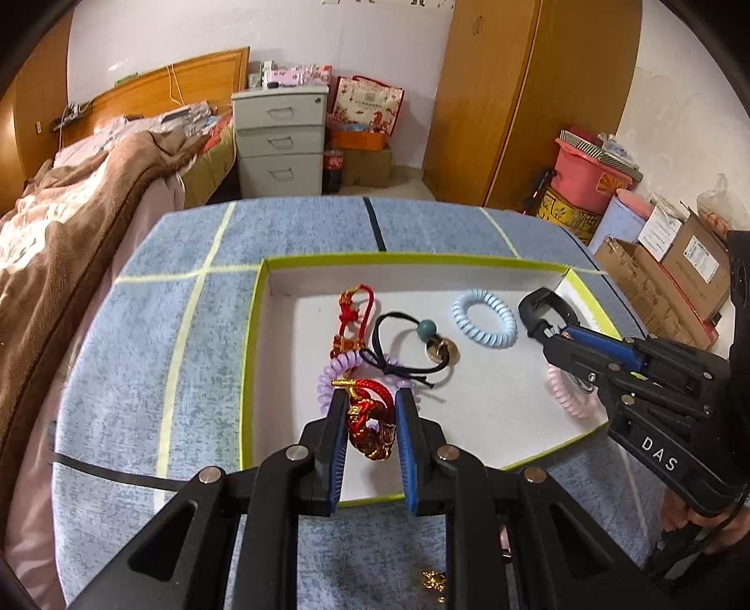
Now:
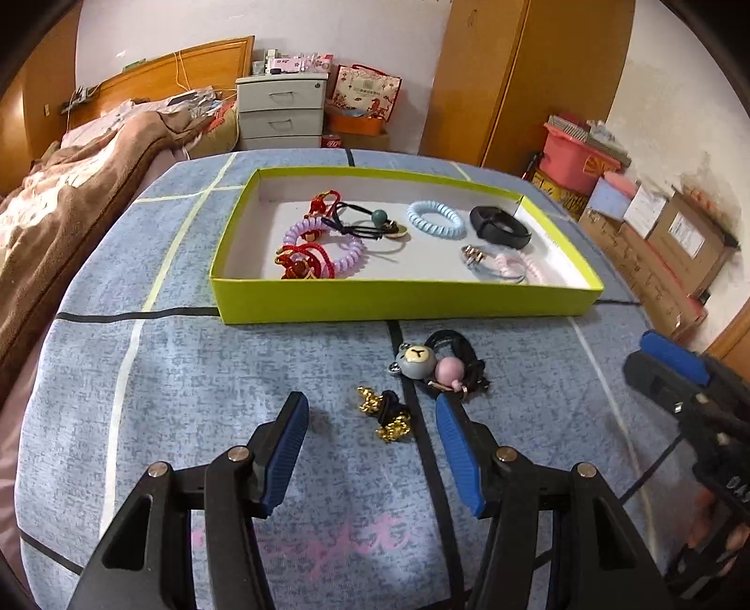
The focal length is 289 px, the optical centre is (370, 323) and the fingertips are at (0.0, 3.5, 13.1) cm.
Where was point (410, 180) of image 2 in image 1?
[452, 264]
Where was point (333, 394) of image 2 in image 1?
[397, 577]
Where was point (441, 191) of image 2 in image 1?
[485, 272]
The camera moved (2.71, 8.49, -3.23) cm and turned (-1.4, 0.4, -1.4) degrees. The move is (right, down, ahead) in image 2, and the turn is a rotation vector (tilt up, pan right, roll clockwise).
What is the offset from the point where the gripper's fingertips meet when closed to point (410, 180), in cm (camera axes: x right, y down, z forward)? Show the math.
Match in image 1: (452, 264)
Lens distortion: too large to triangulate
Depth ≈ 24.5 cm
Right of the camera ≈ 3.8 cm
Down from the camera ≈ -13.3 cm
From the fingertips = (right, down, depth) − fingertips = (3.8, -13.3, 24.5) − (0.0, 3.5, 13.1) = (3.8, -16.8, 11.4) cm
Would the fingertips close on that exact spot? no
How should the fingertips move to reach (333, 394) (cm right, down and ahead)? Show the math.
Match in image 1: (397, 577)
Lens distortion: too large to triangulate
Depth ≈ 13.3 cm
Right of the camera = (x − centre x) × depth ÷ focal length = (333 − 370) × 13.3 ÷ 289 = -1.7 cm
Down from the camera = (y − centre y) × depth ÷ focal length = (394 − 323) × 13.3 ÷ 289 = 3.3 cm
From the fingertips = (right, down, depth) − fingertips = (-1.7, 3.3, 13.3) − (0.0, 3.5, 13.1) = (-1.7, -0.2, 0.2) cm
Would the fingertips close on that exact spot? yes
